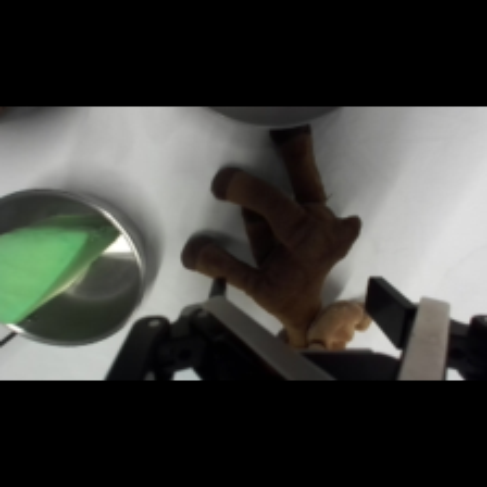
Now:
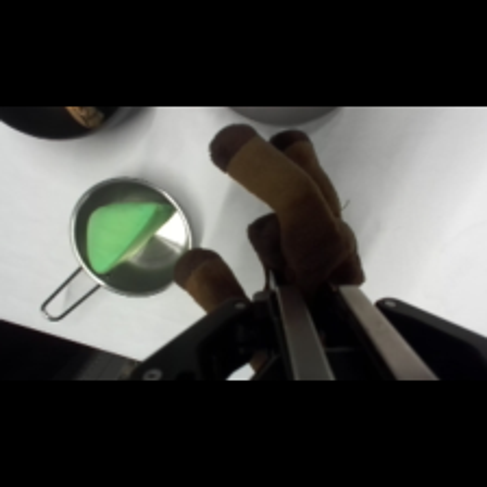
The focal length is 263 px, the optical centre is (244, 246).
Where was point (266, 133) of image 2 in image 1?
[244, 131]
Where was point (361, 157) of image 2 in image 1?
[361, 166]
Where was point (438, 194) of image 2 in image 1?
[444, 212]
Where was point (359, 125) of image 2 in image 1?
[361, 125]
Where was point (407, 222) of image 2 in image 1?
[409, 244]
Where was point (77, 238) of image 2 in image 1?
out of view
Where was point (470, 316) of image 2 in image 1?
hidden
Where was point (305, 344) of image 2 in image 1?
on the gripper
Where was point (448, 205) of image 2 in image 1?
[455, 224]
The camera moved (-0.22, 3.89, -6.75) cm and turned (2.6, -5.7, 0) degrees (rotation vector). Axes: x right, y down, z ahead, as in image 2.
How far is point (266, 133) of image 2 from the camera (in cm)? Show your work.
Match in image 1: (244, 131)
Lens distortion: small
Without the rotation = (244, 131) rotated by (-2.6, 5.7, 0) degrees = (270, 144)
Disparity in y = 144 - 133 = 11 px
Pixels from centre = 144 - 246 = -102 px
Depth = (focal length * move down - pixels from centre * move ahead) / disparity = (263 * 3.89 - (-102) * (-6.75)) / 11 = (1023.07 - 688.5) / 11 = 334.57 / 11 = 30.4 cm
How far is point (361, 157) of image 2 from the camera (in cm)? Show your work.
Match in image 1: (361, 166)
Lens distortion: small
Without the rotation = (361, 166) rotated by (-2.6, 5.7, 0) degrees = (392, 175)
Disparity in x = 392 - 361 = 31 px
Pixels from centre = 392 - 244 = 148 px
Depth = (focal length * move right - pixels from centre * move ahead) / disparity = (263 * (-0.22) - 148 * (-6.75)) / 31 = (-57.86 - (-999)) / 31 = 941.14 / 31 = 30.4 cm
